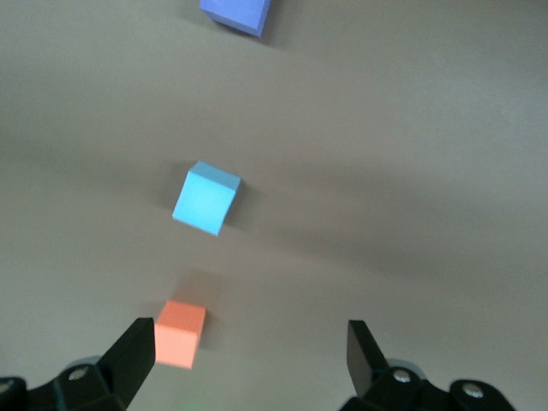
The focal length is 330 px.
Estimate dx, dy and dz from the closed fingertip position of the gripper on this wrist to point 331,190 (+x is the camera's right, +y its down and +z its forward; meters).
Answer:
(0.086, -0.082, 0.285)

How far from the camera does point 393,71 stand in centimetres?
39.7

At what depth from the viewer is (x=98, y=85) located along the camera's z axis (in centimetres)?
40.3

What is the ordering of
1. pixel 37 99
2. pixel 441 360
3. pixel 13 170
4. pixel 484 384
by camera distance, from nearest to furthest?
pixel 484 384 < pixel 37 99 < pixel 13 170 < pixel 441 360

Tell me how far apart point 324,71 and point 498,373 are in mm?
571

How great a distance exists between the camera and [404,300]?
50.8 cm

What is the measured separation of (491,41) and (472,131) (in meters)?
0.104

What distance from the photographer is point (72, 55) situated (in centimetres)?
39.1

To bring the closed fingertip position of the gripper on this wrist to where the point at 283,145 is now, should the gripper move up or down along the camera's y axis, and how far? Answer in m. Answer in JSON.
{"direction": "up", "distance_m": 0.139}

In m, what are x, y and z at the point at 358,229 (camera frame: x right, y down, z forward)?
(0.116, 0.031, 0.467)

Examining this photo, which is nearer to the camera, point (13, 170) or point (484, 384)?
point (484, 384)

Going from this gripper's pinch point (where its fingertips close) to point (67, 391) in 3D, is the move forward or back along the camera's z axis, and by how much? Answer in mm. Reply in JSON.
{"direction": "back", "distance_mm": 65}

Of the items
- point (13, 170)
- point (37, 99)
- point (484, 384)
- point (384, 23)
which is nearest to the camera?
point (484, 384)

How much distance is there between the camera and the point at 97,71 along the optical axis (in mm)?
397

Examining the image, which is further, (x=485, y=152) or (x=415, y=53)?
(x=485, y=152)

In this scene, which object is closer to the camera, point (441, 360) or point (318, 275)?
point (318, 275)

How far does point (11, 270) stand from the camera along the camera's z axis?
49.2cm

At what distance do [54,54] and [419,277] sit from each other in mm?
569

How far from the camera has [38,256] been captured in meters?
0.484

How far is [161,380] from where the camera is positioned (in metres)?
0.567

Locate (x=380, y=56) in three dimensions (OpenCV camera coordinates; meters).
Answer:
(0.124, -0.178, 0.392)

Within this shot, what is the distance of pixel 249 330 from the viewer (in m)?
0.528

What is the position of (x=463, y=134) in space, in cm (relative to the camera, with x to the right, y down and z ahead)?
(24.1, -9.3, 42.3)

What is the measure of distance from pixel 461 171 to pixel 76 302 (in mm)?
596

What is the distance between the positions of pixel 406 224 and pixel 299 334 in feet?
0.788

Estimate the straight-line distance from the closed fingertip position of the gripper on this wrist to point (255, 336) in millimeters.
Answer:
397

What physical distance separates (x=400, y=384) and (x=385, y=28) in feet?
1.292
